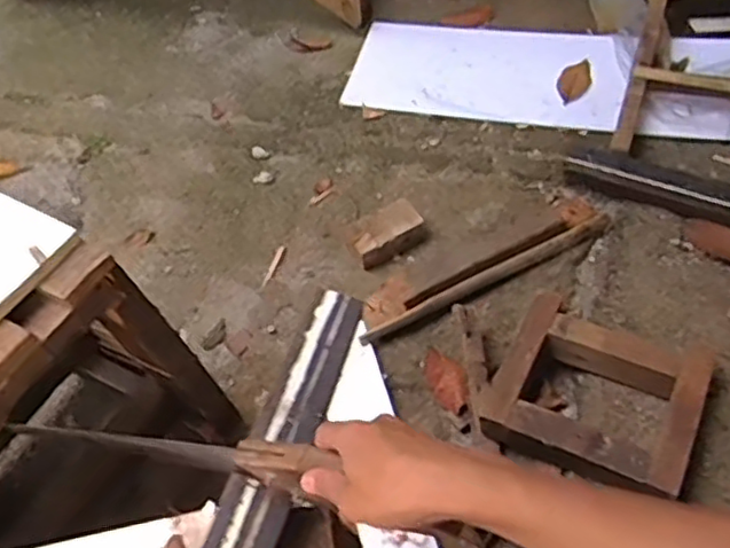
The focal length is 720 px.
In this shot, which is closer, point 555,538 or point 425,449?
point 555,538

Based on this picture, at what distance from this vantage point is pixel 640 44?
1225 millimetres

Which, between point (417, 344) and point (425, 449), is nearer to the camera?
point (425, 449)

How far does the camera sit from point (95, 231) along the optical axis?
1317 millimetres

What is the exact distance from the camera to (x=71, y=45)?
1.63 metres

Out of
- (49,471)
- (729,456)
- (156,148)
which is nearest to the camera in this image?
(729,456)

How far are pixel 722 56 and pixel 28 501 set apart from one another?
4.241 feet

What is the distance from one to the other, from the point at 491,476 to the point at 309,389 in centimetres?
26.0

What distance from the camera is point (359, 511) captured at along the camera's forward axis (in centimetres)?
42.6

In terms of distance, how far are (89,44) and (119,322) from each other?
1044 mm

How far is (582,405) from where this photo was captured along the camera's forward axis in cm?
96.3

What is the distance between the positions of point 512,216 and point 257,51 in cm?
69.2

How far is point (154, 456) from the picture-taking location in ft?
3.24

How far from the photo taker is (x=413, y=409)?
101.8 centimetres

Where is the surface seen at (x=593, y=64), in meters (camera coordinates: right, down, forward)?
(0.419, -0.384, 1.287)

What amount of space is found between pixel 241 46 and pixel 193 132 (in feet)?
0.81

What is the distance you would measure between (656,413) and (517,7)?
3.088 feet

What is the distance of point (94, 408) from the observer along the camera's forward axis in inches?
43.79

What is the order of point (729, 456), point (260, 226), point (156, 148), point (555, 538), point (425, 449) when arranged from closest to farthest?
point (555, 538)
point (425, 449)
point (729, 456)
point (260, 226)
point (156, 148)

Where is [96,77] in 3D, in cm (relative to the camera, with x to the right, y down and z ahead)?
(-54.3, -40.2, 155.2)

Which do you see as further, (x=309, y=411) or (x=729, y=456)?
(x=729, y=456)

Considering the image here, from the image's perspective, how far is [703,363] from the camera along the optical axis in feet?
2.88

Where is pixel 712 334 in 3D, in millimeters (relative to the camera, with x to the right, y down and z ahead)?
(484, 84, 956)
